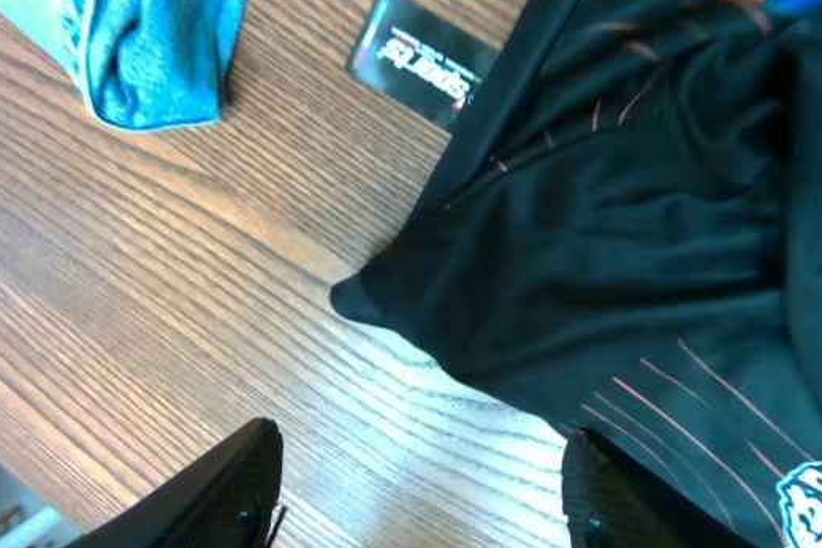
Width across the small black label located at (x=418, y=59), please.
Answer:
2.9 cm
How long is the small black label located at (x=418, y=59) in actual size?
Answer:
4.4 cm
